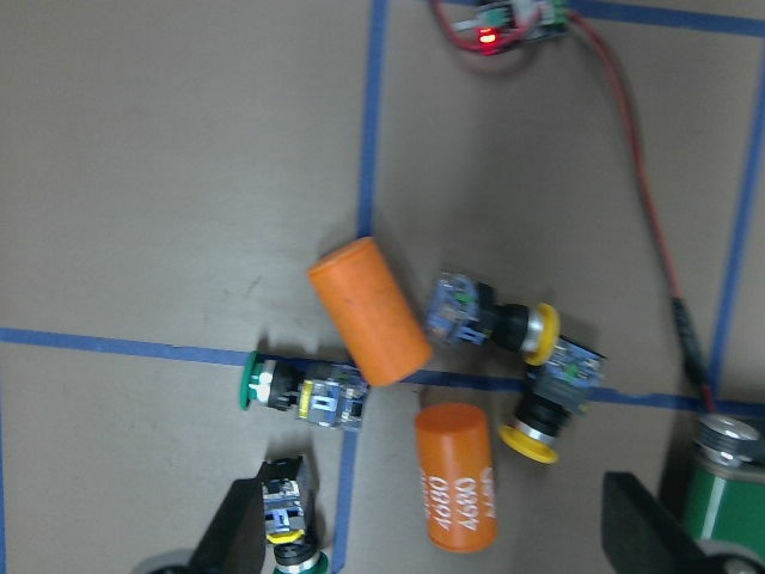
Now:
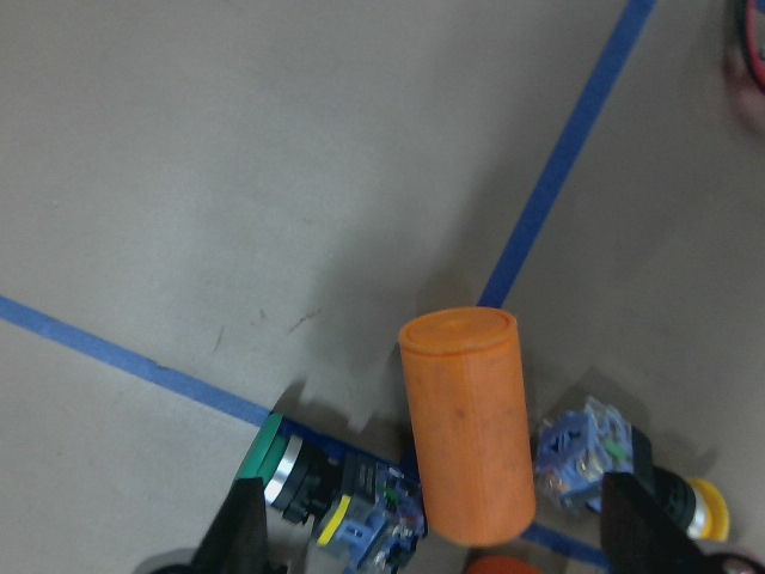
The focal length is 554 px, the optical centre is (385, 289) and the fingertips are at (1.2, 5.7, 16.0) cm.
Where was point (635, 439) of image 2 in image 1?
[480, 289]
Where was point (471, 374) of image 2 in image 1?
[345, 274]
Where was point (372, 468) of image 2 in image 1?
[328, 367]
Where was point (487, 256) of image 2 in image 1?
[348, 207]
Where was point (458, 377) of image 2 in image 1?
[338, 279]
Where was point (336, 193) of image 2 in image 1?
[244, 200]
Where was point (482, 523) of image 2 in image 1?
[390, 366]
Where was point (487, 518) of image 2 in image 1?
[392, 362]
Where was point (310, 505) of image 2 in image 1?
[290, 396]
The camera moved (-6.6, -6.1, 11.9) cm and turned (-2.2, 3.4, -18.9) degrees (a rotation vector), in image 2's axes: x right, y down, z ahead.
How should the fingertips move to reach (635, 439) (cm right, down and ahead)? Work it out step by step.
Same point in image 1: (480, 289)
Lens distortion: small
Without the rotation = (480, 289) rotated by (2.2, -3.4, 18.9) degrees = (445, 293)
Parallax in x = 445 - 635 = -190 px
Pixels from centre = 445 - 385 = 60 px
Depth = (focal length · move right - pixels from centre · move ahead) / parallax = (554 · (-6.6) - 60 · 11.9) / (-190) = (-3656.4 - 714) / (-190) = -4370.4 / (-190) = 23.0 cm
Right of the camera = (x - centre x) · depth / focal length = (635 - 385) · 23.0 / 554 = 10.4 cm
Down from the camera = (y - centre y) · depth / focal length = (439 - 289) · 23.0 / 554 = 6.2 cm
Offset = (right, down, depth) - fingertips = (10.4, 6.2, 23.0) - (1.2, 5.7, 16.0) = (9.2, 0.5, 7.0) cm
If I closed now, would that point be between the fingertips? no
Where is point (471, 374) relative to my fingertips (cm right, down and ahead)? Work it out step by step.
Same point in image 1: (345, 274)
Lens distortion: small
Without the rotation = (345, 274) rotated by (2.2, -3.4, 18.9) degrees = (323, 235)
Parallax in x = 323 - 471 = -148 px
Pixels from centre = 323 - 385 = -62 px
Depth = (focal length · move right - pixels from centre · move ahead) / parallax = (554 · (-6.6) - (-62) · 11.9) / (-148) = (-3656.4 - (-737.8)) / (-148) = -2918.6 / (-148) = 19.7 cm
Right of the camera = (x - centre x) · depth / focal length = (471 - 385) · 19.7 / 554 = 3.1 cm
Down from the camera = (y - centre y) · depth / focal length = (374 - 289) · 19.7 / 554 = 3.0 cm
Offset = (right, down, depth) - fingertips = (3.1, 3.0, 19.7) - (1.2, 5.7, 16.0) = (1.9, -2.7, 3.7) cm
If I closed now, would that point be between the fingertips? no
